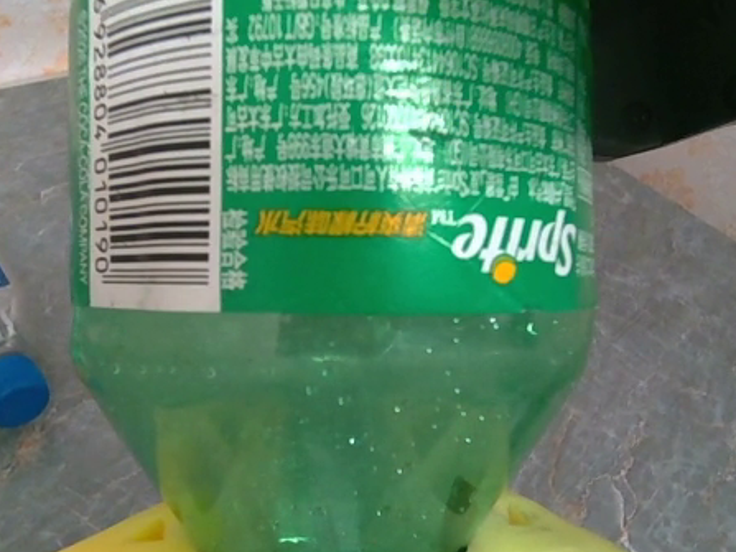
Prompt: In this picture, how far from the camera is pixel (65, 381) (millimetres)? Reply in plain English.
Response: Looks like 340 mm.

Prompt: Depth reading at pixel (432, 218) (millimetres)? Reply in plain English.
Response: Maybe 52 mm.

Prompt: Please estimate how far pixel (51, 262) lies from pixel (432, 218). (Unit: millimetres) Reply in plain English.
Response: Roughly 404 mm.

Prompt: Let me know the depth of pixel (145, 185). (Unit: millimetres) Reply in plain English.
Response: It's 55 mm away.

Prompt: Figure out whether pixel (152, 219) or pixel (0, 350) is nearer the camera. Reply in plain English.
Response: It's pixel (152, 219).

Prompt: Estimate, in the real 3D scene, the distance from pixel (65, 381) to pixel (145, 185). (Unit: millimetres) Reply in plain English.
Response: I get 326 mm.

